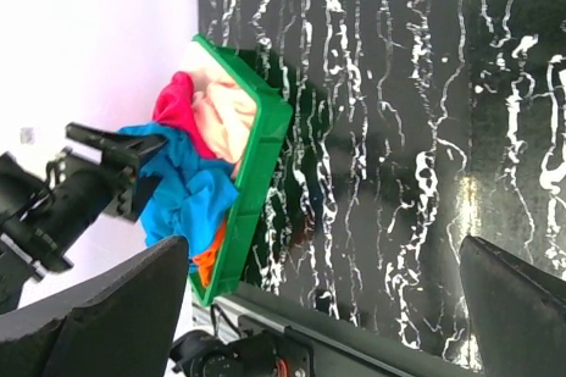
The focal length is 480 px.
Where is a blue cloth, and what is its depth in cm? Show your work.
Pixel: (194, 194)
Edge pixels: (170, 127), (201, 251)
Span in the image = √((201 - 170)² + (251 - 127)²) = 128 px
Actual span ≈ 18.2 cm
Distance from the camera = focal length × actual span / span in the image = 480 × 18.2 / 128 = 68.2 cm
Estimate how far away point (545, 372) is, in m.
0.091
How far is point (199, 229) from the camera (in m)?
0.656
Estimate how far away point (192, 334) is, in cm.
66.4
